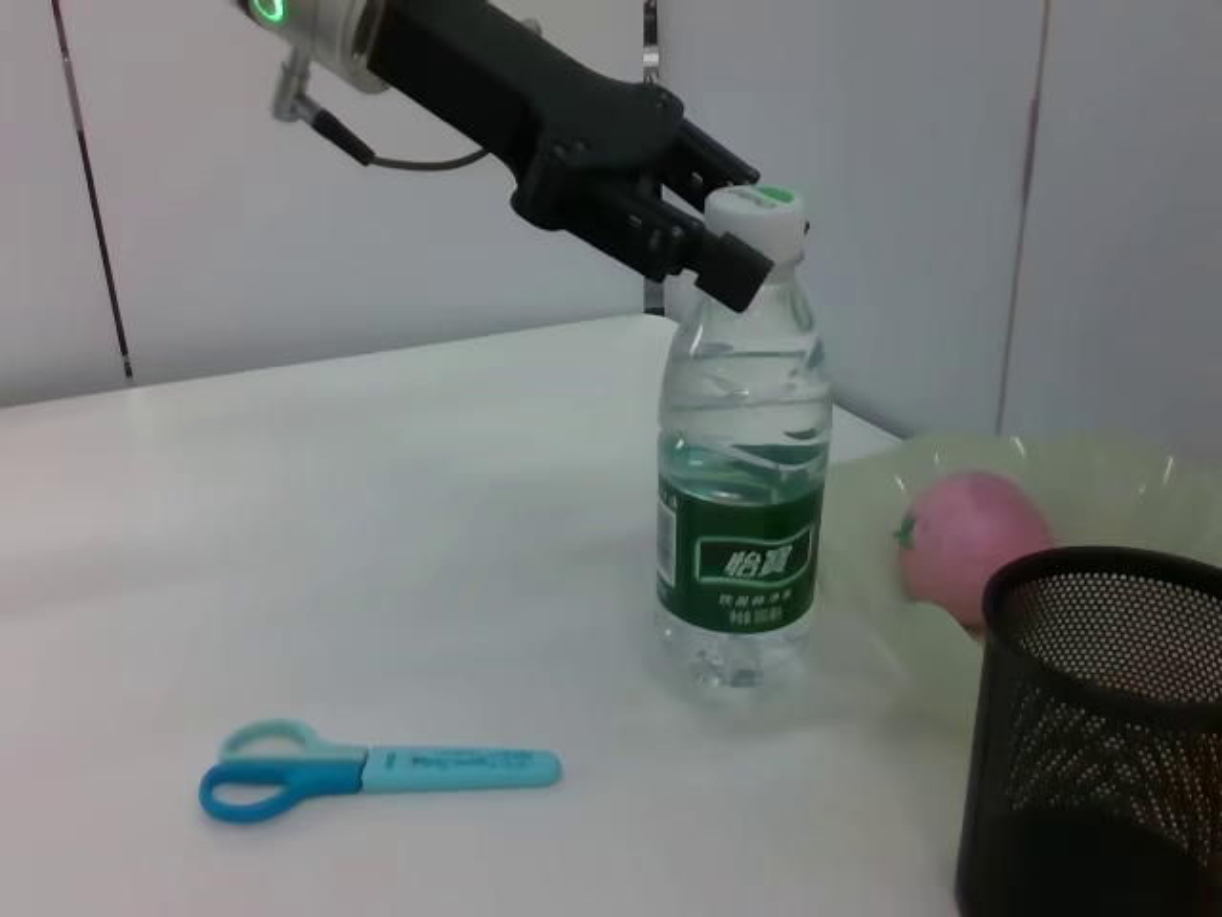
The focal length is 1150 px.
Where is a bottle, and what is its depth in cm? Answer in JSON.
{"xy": [745, 415], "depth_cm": 38.0}
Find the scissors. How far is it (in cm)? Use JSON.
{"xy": [319, 768], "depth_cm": 40.8}
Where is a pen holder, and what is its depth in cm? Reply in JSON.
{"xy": [1093, 816], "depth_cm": 29.7}
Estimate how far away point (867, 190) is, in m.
0.689
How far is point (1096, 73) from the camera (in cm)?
52.3
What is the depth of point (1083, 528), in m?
0.531
